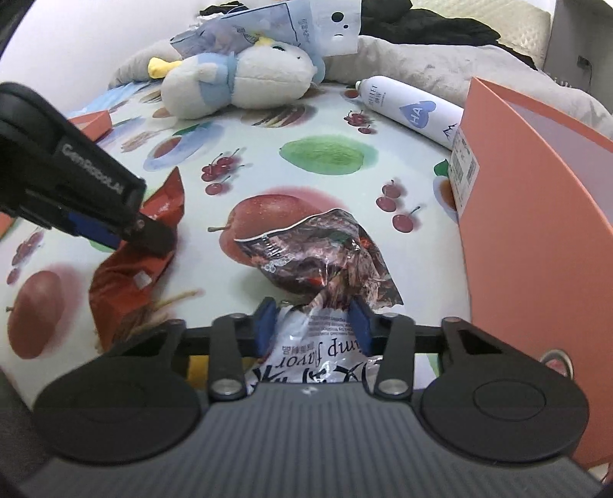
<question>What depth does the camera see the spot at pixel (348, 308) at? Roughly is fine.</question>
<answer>13 cm.</answer>
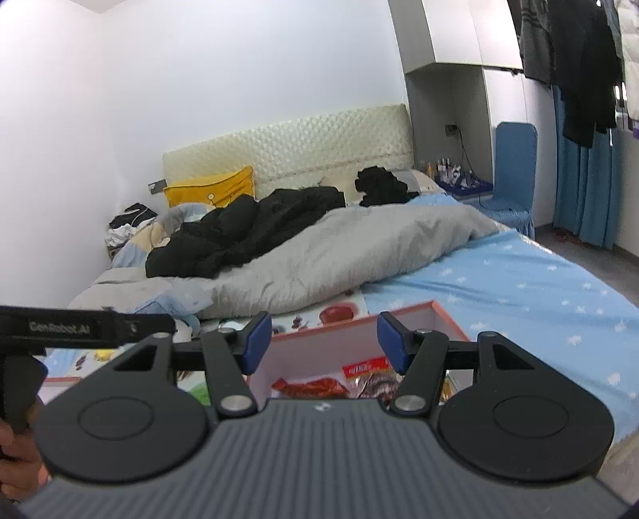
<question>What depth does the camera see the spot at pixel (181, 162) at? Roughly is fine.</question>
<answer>189 cm.</answer>
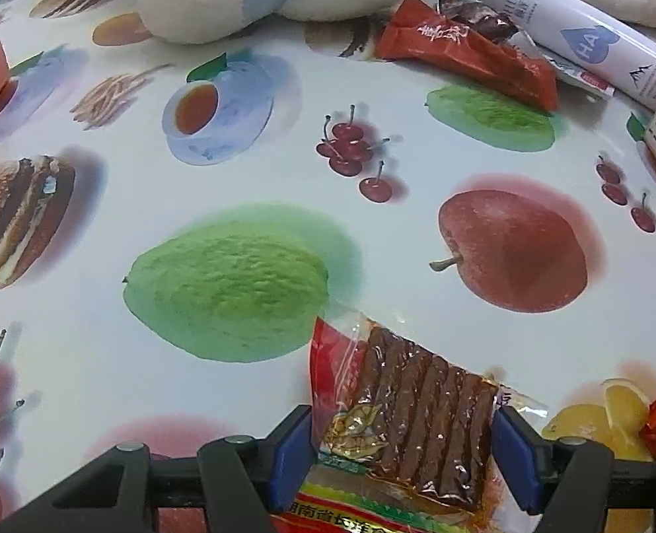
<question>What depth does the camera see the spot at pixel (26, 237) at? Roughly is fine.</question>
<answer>22 cm.</answer>
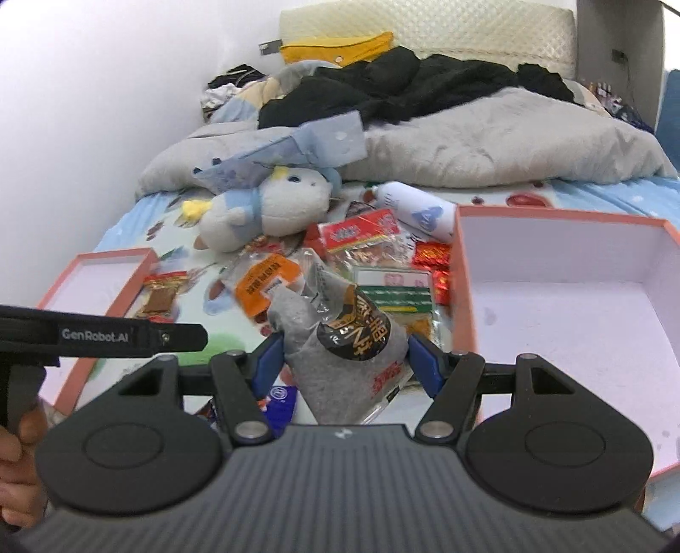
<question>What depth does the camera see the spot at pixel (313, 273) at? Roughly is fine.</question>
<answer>16 cm.</answer>
